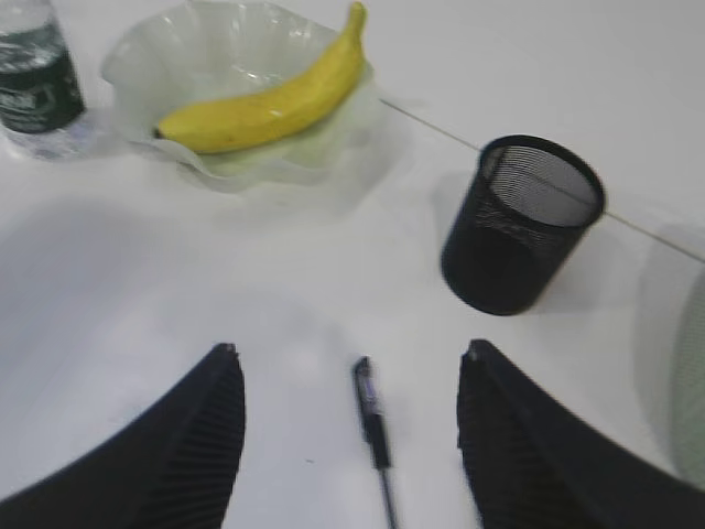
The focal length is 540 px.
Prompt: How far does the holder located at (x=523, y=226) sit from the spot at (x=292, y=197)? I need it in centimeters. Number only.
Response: 19.5

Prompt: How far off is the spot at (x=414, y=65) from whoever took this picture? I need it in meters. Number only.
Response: 0.589

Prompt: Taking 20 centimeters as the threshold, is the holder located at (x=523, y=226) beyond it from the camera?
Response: Yes.

